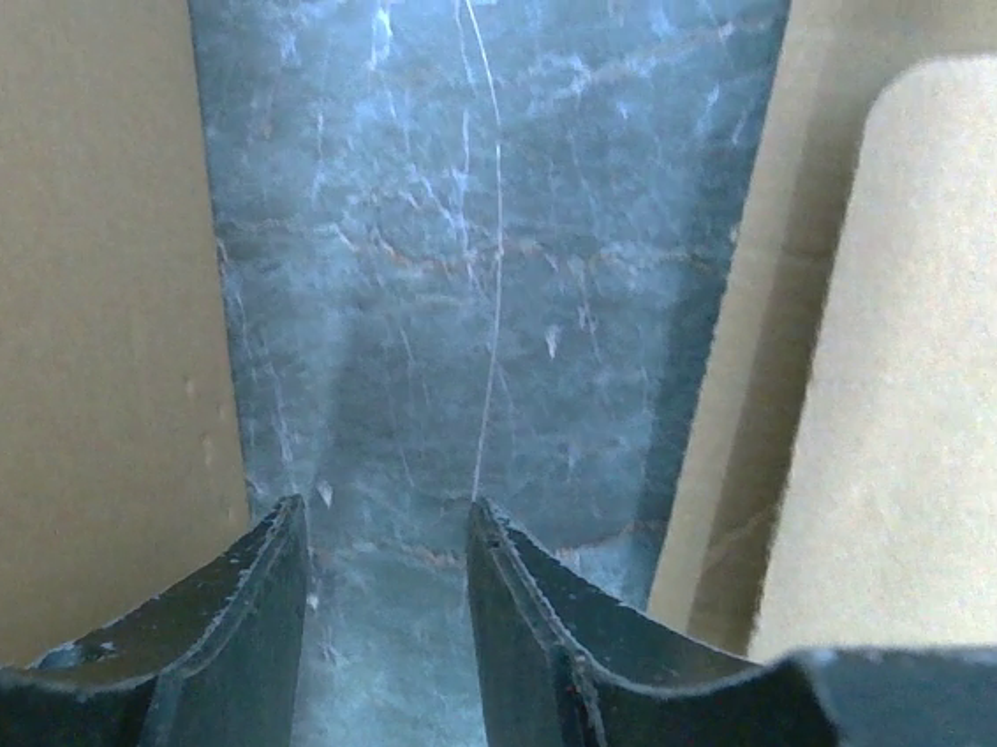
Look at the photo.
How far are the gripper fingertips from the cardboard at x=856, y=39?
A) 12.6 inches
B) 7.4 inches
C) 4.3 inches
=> C
